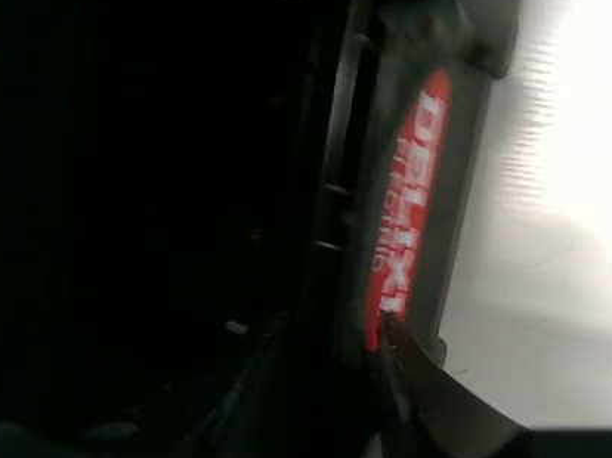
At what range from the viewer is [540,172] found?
26.7cm

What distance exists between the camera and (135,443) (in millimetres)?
67

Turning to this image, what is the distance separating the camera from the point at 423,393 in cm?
8.9

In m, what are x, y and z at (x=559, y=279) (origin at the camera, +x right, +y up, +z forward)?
(0.122, -0.024, 0.267)

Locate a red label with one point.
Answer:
(408, 192)

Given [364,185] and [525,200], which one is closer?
[364,185]

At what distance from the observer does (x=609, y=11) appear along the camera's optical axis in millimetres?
251

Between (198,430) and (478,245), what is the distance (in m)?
0.229

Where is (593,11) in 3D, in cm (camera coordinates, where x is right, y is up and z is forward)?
(12.9, 9.8, 25.3)

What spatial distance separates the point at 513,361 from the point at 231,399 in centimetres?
22.4

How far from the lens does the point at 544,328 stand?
271mm

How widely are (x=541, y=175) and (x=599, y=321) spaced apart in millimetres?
75

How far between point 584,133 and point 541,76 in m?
0.033

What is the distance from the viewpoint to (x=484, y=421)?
0.251ft

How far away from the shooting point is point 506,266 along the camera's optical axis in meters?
0.276

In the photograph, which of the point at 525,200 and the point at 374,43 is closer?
the point at 374,43

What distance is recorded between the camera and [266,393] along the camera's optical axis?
0.353ft
